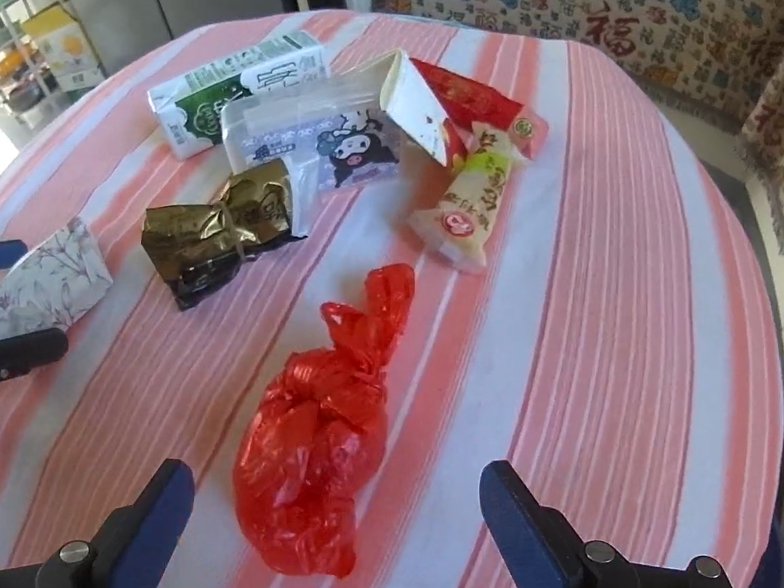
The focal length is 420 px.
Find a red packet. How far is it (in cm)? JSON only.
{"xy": [474, 96], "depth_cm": 20.9}
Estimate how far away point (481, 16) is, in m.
0.65
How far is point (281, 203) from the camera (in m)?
0.17
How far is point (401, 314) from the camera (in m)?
0.16
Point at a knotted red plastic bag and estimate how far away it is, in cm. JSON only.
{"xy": [317, 447], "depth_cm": 12.8}
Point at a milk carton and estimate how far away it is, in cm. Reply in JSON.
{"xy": [236, 88], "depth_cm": 22.1}
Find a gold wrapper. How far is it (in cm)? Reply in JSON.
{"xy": [221, 229], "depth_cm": 17.2}
